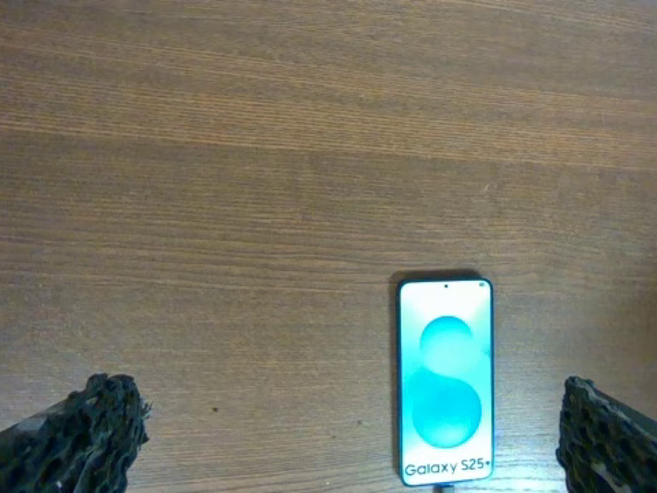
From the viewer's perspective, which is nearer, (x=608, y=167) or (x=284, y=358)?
(x=284, y=358)

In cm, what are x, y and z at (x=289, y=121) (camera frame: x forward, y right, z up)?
(33.0, -2.8, 9.2)

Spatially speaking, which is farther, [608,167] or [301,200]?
[608,167]

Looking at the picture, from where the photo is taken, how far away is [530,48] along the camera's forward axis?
34.9 cm

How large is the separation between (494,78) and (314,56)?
14.4 centimetres

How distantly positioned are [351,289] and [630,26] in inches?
12.83

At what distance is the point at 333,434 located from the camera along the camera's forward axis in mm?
333

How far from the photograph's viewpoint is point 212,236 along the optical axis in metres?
0.325

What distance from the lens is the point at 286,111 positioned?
1.084ft

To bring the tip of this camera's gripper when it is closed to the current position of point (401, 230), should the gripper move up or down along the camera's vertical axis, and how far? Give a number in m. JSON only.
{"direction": "up", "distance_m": 0.046}

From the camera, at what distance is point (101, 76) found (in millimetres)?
318

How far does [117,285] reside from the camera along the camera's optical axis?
319 mm

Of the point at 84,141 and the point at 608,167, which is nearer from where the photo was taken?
the point at 84,141

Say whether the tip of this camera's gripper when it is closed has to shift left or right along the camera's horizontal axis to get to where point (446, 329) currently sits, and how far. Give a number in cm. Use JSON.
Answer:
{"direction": "right", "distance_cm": 8.4}

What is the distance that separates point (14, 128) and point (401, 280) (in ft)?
0.948

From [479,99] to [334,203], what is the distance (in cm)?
14.3

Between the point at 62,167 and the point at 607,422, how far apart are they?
13.54 inches

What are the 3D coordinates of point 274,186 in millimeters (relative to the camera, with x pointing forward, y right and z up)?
(330, -39, 44)

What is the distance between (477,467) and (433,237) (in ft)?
0.596

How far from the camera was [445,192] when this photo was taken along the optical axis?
1.123 ft

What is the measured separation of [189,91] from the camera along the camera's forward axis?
1.062ft

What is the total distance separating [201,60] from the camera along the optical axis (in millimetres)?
325

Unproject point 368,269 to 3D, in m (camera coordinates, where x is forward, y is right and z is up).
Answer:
(0.336, 0.031, -0.017)

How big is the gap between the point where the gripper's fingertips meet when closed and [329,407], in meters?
0.253

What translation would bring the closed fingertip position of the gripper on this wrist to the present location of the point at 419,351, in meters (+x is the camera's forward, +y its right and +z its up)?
(0.236, 0.063, -0.045)
